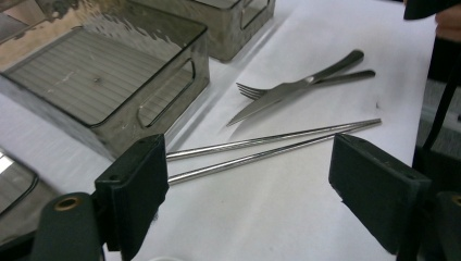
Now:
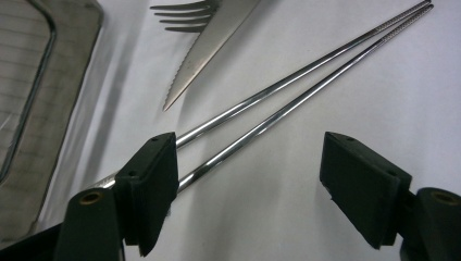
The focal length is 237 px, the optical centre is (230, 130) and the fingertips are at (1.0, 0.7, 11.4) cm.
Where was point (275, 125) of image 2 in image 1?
[277, 154]
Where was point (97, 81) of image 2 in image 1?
[194, 108]
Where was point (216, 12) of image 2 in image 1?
[265, 94]
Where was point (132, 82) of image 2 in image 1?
[211, 114]
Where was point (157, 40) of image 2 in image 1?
[231, 100]
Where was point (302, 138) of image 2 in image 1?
[293, 165]
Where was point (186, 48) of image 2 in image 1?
[244, 106]
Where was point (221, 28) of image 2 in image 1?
[266, 101]
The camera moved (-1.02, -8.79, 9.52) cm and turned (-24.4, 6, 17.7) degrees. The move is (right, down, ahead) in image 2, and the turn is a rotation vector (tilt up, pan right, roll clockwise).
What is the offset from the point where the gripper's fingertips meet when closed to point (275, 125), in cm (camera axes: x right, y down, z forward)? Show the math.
Match in image 1: (277, 154)
Lens distortion: small
Corrected for the turn = (277, 154) rotated by (24.4, -6, -17.7) degrees = (243, 39)
Disparity in y = 39 - 125 = -86 px
Pixels from centre = 39 - 130 = -91 px
Depth = (focal length * move down - pixels from centre * move ahead) / disparity = (237 * (-8.79) - (-91) * 9.52) / (-86) = (-2083.23 - (-866.32)) / (-86) = -1216.91 / (-86) = 14.2 cm
Right of the camera = (x - centre x) * depth / focal length = (275 - 230) * 14.2 / 237 = 2.7 cm
Down from the camera = (y - centre y) * depth / focal length = (125 - 130) * 14.2 / 237 = -0.3 cm
From the fingertips = (right, down, depth) - fingertips = (2.7, -0.3, 14.2) - (1.0, 0.7, 11.4) = (1.7, -1.0, 2.8) cm
Between the fingers? no
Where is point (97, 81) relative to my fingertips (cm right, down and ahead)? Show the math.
Match in image 1: (194, 108)
Lens distortion: small
Corrected for the turn = (194, 108) rotated by (24.4, -6, -17.7) degrees = (138, 14)
Disparity in y = 14 - 81 = -67 px
Pixels from centre = 14 - 130 = -116 px
Depth = (focal length * move down - pixels from centre * move ahead) / disparity = (237 * (-8.79) - (-116) * 9.52) / (-67) = (-2083.23 - (-1104.32)) / (-67) = -978.91 / (-67) = 14.6 cm
Right of the camera = (x - centre x) * depth / focal length = (97 - 230) * 14.6 / 237 = -8.2 cm
Down from the camera = (y - centre y) * depth / focal length = (81 - 130) * 14.6 / 237 = -3.0 cm
From the fingertips = (right, down, depth) - fingertips = (-8.2, -3.0, 14.6) - (1.0, 0.7, 11.4) = (-9.2, -3.7, 3.2) cm
Between the fingers? no
